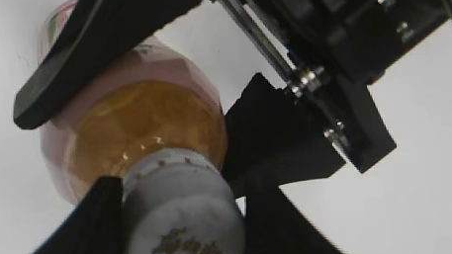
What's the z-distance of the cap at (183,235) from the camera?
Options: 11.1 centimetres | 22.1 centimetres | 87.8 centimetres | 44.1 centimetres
11.1 centimetres

